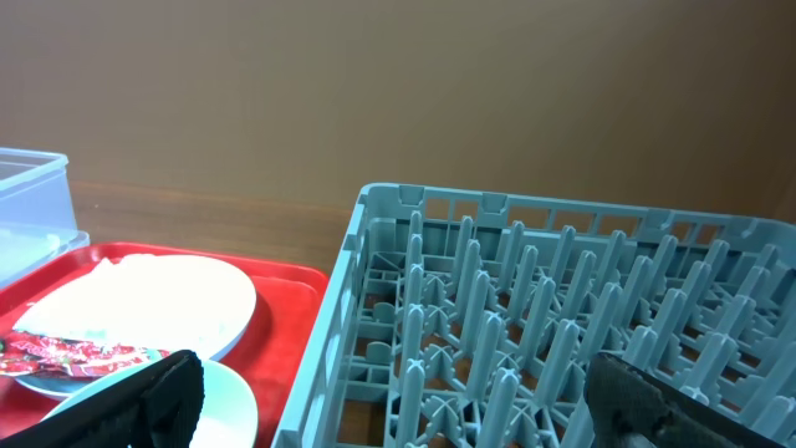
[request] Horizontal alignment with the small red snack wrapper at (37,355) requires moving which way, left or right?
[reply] left
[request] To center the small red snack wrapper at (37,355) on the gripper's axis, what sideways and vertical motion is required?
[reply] left 25.6 centimetres, then down 13.4 centimetres
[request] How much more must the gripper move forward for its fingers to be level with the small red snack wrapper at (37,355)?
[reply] 14.8 centimetres
